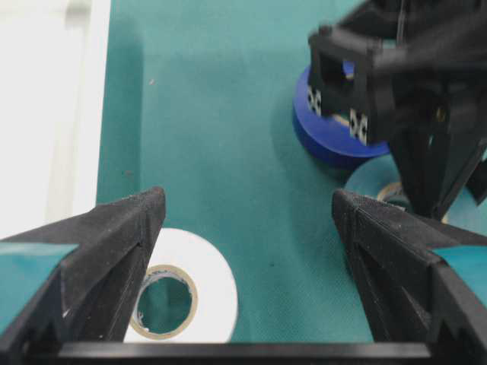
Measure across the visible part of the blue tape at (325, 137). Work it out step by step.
True size ≈ 5.6 cm
Opposite edges: (295, 96), (362, 162)
Apparent size = √((362 - 295)² + (162 - 96)²) = 94 px
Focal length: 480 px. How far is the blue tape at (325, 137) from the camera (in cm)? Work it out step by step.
Depth = focal length · true size / apparent size = 480 · 5.6 / 94 = 28.6 cm
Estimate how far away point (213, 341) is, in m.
0.23
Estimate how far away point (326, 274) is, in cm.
26.3
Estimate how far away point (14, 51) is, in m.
0.32
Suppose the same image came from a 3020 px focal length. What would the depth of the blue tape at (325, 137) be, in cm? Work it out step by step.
Depth = focal length · true size / apparent size = 3020 · 5.6 / 94 = 179.9 cm
